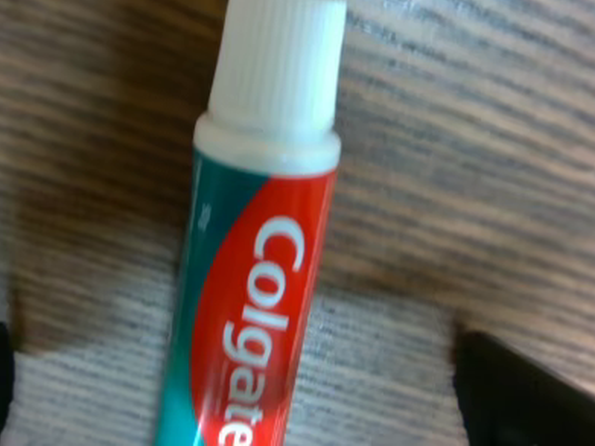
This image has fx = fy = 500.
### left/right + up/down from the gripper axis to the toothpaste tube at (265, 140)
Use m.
Right 0.005 metres, then up 0.047 metres.

